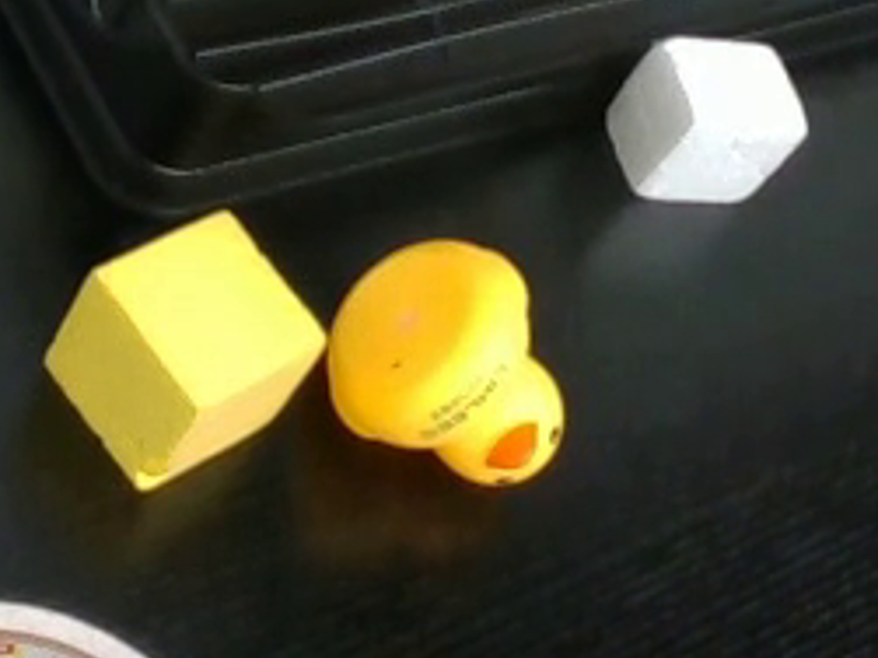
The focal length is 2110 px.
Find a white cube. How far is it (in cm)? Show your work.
Pixel: (708, 117)
Opposite edges: (610, 120), (806, 120)
Size in the image = 806 - 610 = 196 px
True size ≈ 4.9 cm
Depth = focal length × true size / size in the image = 2110 × 4.9 / 196 = 52.8 cm
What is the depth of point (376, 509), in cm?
44.7
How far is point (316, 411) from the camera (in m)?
0.46
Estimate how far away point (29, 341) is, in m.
0.44
